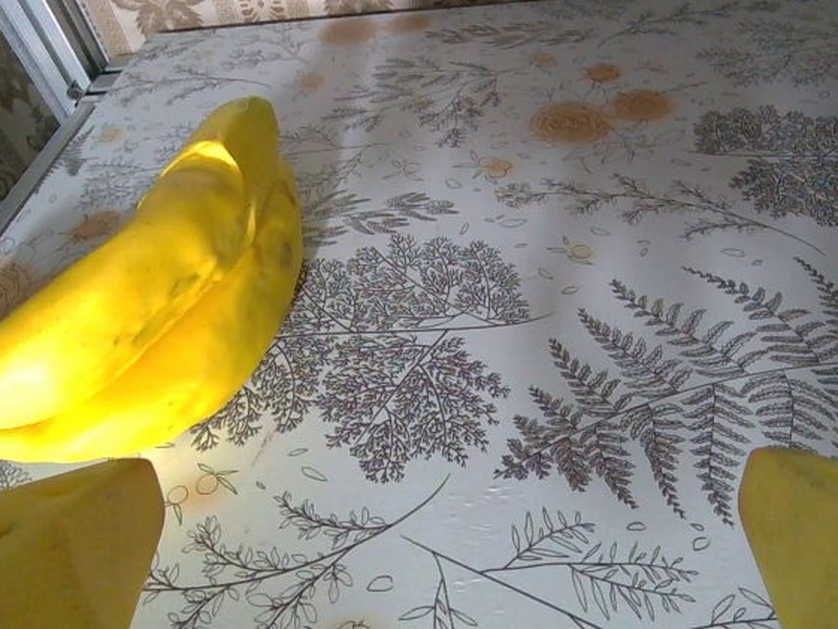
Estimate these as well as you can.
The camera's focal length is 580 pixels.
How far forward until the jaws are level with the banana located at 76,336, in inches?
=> 2.3
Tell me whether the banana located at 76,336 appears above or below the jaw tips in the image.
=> above
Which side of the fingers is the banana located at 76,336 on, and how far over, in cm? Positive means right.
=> -9.6
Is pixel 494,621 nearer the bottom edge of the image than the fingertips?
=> yes
